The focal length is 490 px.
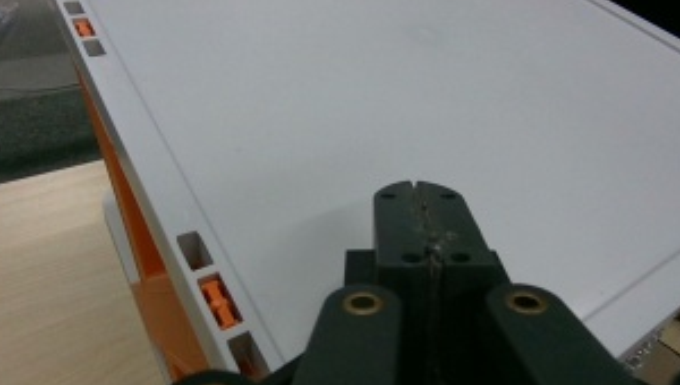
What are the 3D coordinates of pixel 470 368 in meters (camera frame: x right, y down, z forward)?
(0.020, 0.027, 0.075)

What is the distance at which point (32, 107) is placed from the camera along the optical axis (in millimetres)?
1339

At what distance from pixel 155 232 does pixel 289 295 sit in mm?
36

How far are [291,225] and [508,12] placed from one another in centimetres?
16.3

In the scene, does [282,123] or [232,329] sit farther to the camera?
[282,123]

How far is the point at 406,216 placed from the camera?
8.9 cm

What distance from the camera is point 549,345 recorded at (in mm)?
58

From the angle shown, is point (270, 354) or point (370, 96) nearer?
point (270, 354)

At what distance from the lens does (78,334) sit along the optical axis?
265 mm

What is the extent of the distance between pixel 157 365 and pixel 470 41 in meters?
0.22

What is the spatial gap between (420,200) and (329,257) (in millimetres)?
23

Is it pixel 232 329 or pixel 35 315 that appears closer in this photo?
pixel 232 329

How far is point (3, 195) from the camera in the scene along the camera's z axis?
323mm

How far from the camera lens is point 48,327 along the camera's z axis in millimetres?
266

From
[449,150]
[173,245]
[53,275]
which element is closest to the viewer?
[173,245]

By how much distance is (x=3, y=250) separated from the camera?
0.29 metres

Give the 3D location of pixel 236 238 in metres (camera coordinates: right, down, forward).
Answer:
(-0.023, 0.010, 0.112)

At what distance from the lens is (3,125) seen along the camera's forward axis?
1.28 m

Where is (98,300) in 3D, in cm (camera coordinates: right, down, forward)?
(-13.3, 5.9, 28.1)

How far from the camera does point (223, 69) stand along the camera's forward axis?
0.16 meters

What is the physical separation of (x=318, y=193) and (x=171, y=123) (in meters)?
0.05

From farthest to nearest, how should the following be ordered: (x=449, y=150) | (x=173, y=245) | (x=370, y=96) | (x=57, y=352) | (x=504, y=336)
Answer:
(x=57, y=352)
(x=370, y=96)
(x=449, y=150)
(x=173, y=245)
(x=504, y=336)

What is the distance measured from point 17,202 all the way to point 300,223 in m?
0.28
